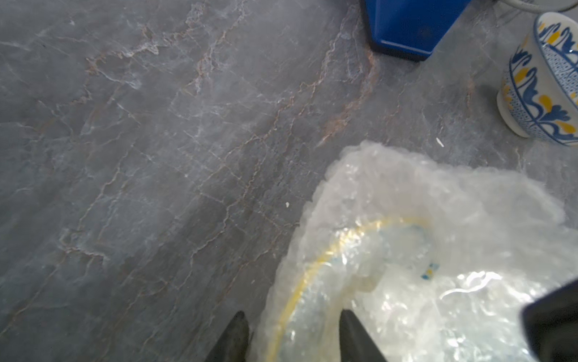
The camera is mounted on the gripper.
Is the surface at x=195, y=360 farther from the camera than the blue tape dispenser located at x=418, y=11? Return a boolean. False
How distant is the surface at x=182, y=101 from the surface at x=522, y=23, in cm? About 42 cm apart.
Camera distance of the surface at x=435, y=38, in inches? It's 8 in away.
